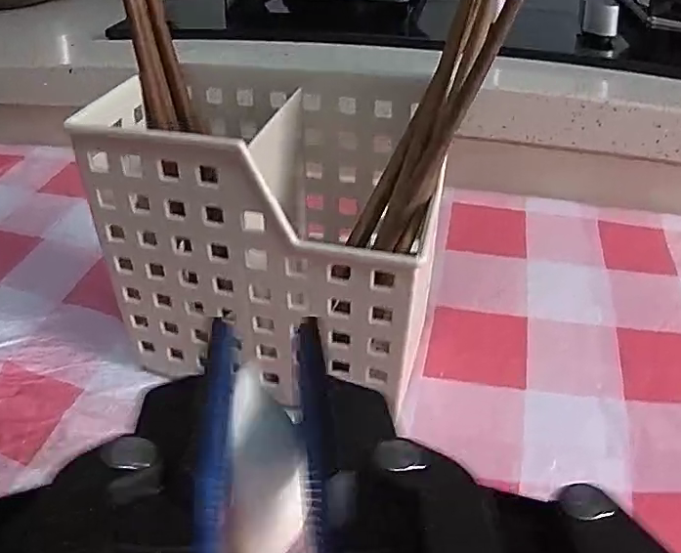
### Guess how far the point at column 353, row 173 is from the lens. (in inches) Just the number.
11.6

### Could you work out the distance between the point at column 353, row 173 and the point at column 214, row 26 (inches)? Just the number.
11.5

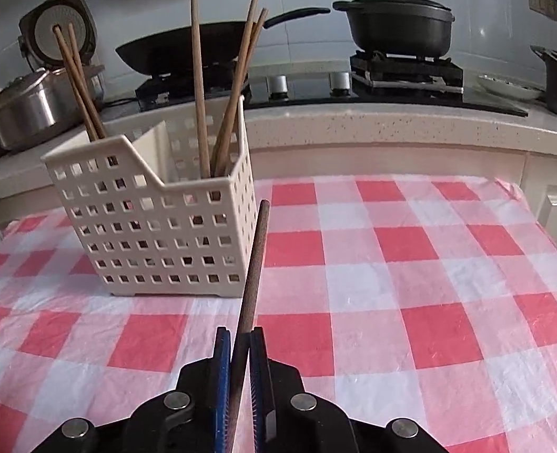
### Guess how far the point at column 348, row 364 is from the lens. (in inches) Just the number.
7.9

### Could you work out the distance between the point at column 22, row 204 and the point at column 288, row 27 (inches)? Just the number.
33.0

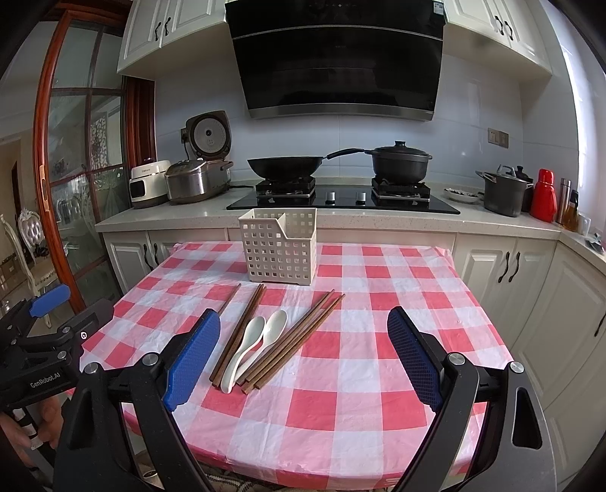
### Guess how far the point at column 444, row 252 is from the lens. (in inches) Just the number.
24.3

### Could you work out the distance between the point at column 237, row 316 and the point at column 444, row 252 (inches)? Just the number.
23.5

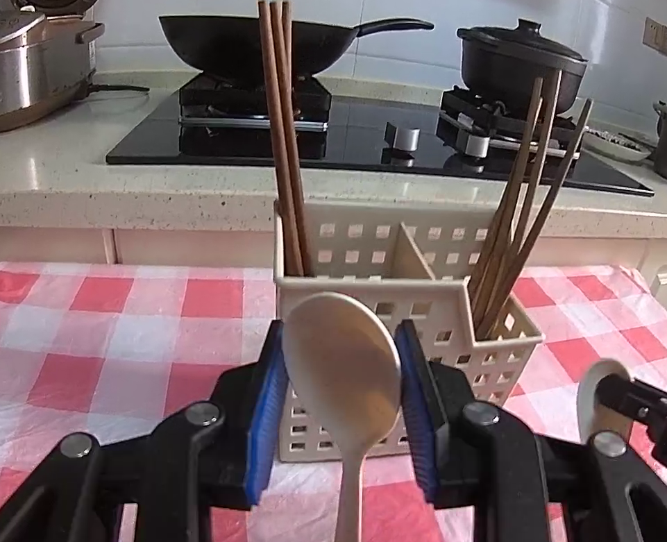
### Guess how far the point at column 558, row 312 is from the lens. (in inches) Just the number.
17.0

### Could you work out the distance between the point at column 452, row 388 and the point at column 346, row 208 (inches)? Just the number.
6.7

